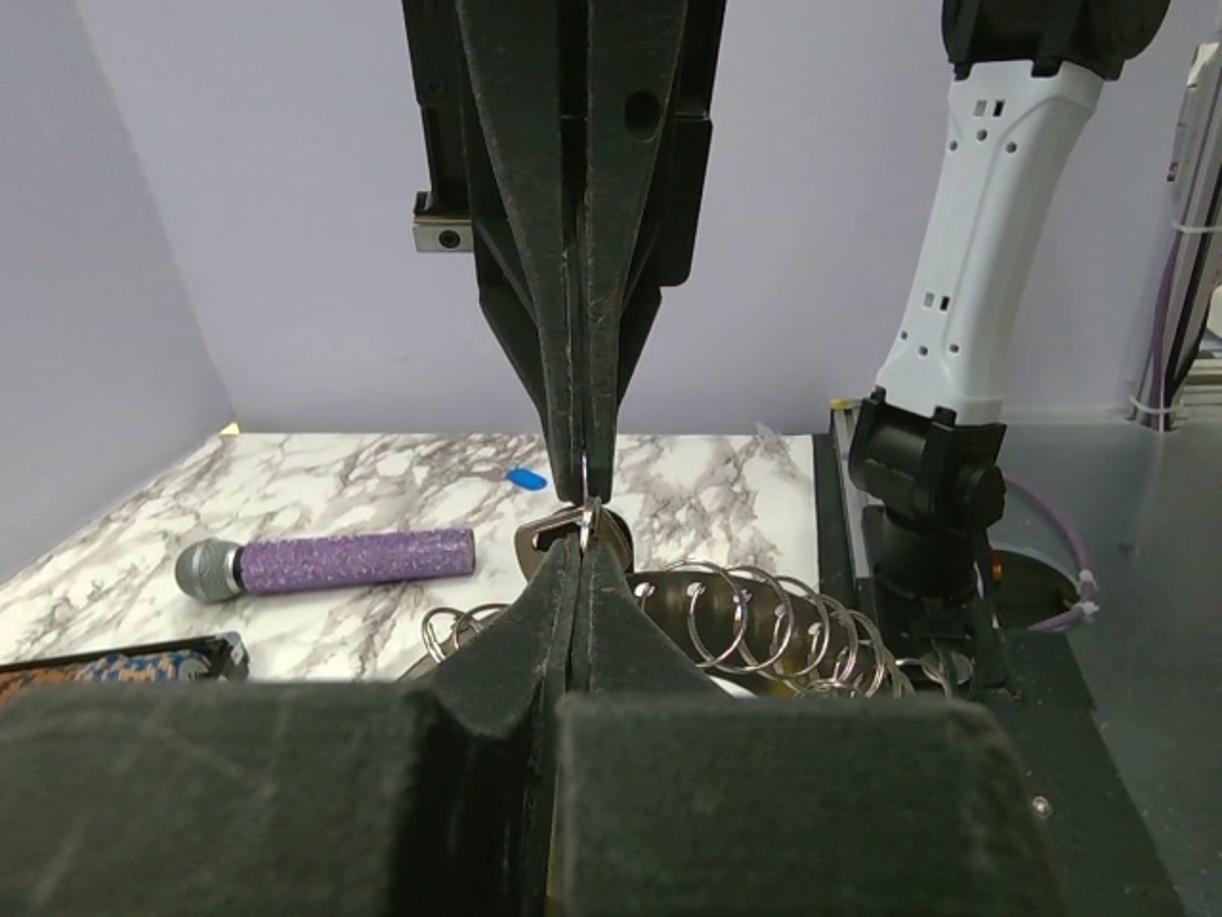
I'd like to know the width of the purple microphone at pixel (214, 572). A rough figure will do. About 4 centimetres
What's the biggest dimension of the purple microphone at pixel (214, 572)? A rough figure will do. About 24 centimetres
what is distance of the purple microphone at pixel (214, 572) to the camera
A rough figure will do. About 59 centimetres
